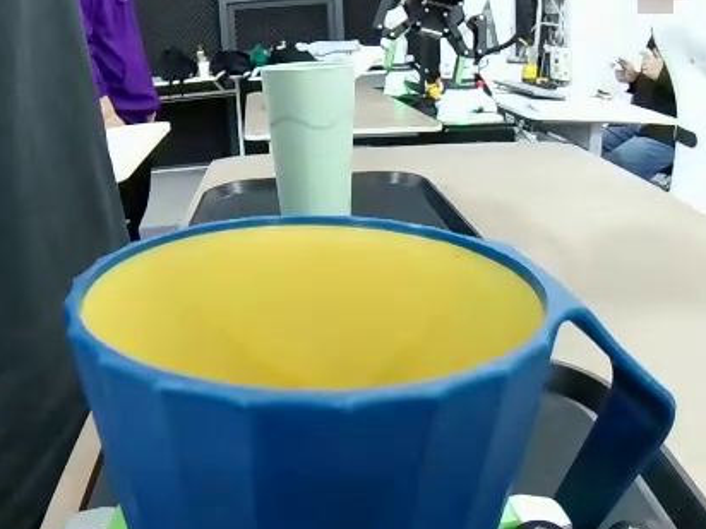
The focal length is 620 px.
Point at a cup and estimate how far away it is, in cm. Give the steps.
Pixel: (309, 95)
Edge pixels: (271, 138), (352, 138)
Size in the image = 352 - 271 = 81 px
Real size: about 7.3 cm
Distance from the camera = focal length * real size / size in the image = 620 * 7.3 / 81 = 55.9 cm
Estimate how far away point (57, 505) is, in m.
0.25
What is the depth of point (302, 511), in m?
0.07
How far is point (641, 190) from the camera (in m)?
0.71
